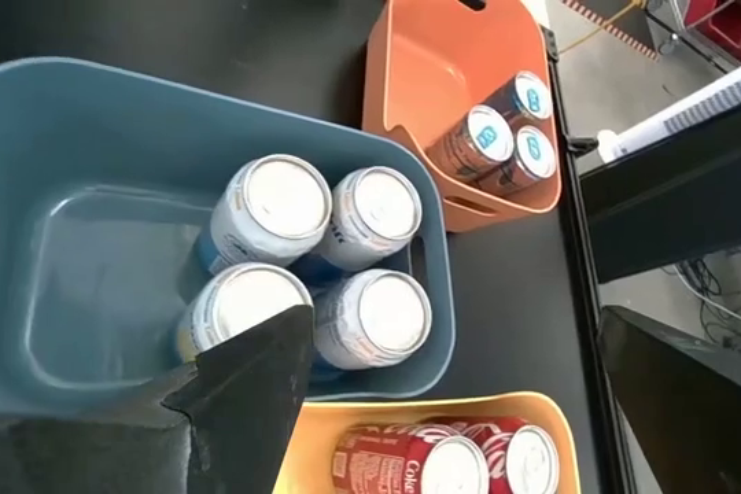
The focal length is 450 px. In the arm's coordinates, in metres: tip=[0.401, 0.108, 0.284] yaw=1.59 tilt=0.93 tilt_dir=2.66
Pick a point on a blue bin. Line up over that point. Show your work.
Blue bin: at (110, 148)
Where the gripper would land: (223, 403)
Offset right in the picture ≈ -0.107 m
Offset up in the picture ≈ 0.145 m
Picture right, in the arm's axes = (cos(yaw), sin(yaw)) = (cos(1.59), sin(1.59)) = (-0.019, 1.000)
Picture up, in the arm's axes = (-sin(yaw), cos(yaw)) = (-1.000, -0.019)
Move = offset right × picture right + offset up × picture up = -0.107 × (-0.019, 1.000) + 0.145 × (-1.000, -0.019) = (-0.143, -0.110) m
New position = tip + move = (0.401, 0.108) + (-0.143, -0.110) = (0.258, -0.002) m
Length of the move = √((-0.143)² + (-0.110)²) = 0.180 m
Lined up already (within 0.02 m)? 0.180 ≥ 0.02, so no
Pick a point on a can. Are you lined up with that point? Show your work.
Can: at (409, 459)
Where the gripper would land: (223, 403)
Offset right in the picture ≈ 0.096 m
Offset up in the picture ≈ -0.035 m
Picture right, in the arm's axes = (cos(yaw), sin(yaw)) = (cos(1.59), sin(1.59)) = (-0.019, 1.000)
Picture up, in the arm's axes = (-sin(yaw), cos(yaw)) = (-1.000, -0.019)
Move = offset right × picture right + offset up × picture up = 0.096 × (-0.019, 1.000) + (-0.035) × (-1.000, -0.019) = (0.033, 0.097) m
New position = tip + move = (0.401, 0.108) + (0.033, 0.097) = (0.434, 0.205) m
Length of the move = √(0.033² + 0.097²) = 0.102 m
Lined up (within 0.02 m)? 0.102 ≥ 0.02, so no
